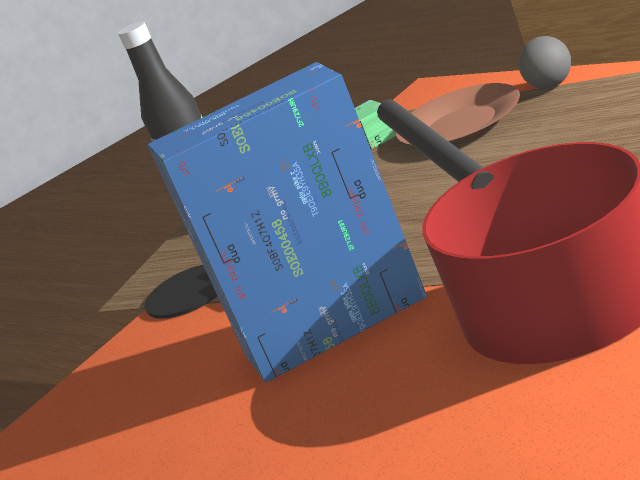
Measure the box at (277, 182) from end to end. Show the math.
Actual size ≈ 21.9 cm
Edge pixels: (239, 99), (350, 337)
Size in pixels = sqrt((350 - 239)^2 + (337 - 99)^2) = 263 px
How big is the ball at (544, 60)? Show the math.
Actual size ≈ 5.5 cm
Edge pixels: (544, 36), (544, 88)
Size in pixels = 88 - 36 = 52 px
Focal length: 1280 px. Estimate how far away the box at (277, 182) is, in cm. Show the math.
Depth = focal length * actual size / size in pixels = 1280 * 21.9 / 263 = 106.6 cm
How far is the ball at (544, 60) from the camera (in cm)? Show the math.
Depth = focal length * actual size / size in pixels = 1280 * 5.5 / 52 = 135.4 cm
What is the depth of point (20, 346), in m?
3.302
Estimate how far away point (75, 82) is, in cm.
444.0
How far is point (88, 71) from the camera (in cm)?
445.7
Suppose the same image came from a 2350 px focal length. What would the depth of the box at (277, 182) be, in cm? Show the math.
Depth = focal length * actual size / size in pixels = 2350 * 21.9 / 263 = 195.7 cm
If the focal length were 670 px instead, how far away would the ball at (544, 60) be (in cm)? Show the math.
Depth = focal length * actual size / size in pixels = 670 * 5.5 / 52 = 70.9 cm
